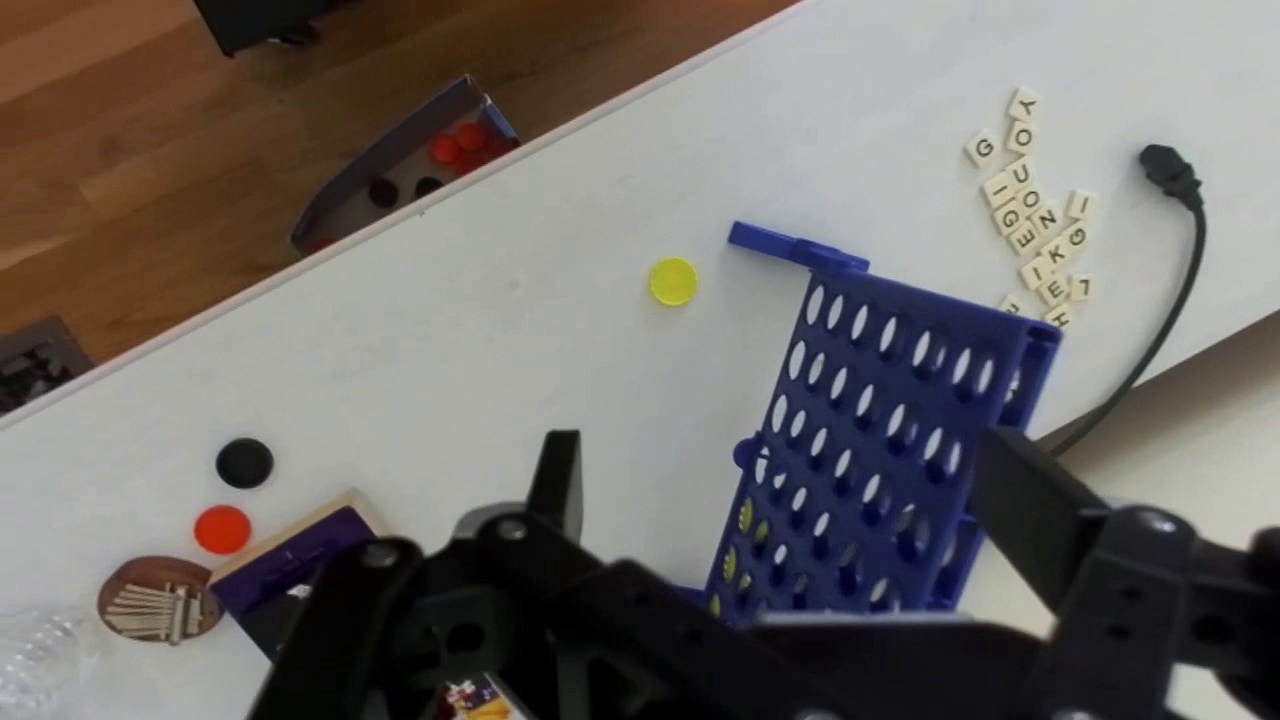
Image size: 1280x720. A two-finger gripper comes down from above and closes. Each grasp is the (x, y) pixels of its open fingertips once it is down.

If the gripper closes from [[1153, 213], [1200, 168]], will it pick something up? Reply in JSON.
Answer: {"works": true}

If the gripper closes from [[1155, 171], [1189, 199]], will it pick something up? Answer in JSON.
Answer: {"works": false, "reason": "too_narrow"}

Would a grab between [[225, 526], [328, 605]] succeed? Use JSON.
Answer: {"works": true}

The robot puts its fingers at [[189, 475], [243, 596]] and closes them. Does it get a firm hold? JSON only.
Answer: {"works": false, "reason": "finger_hits_object"}

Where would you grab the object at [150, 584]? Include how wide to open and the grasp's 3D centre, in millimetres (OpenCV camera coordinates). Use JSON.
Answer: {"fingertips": [[232, 537], [286, 649]], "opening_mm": 88, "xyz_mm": [-255, 152, 486]}

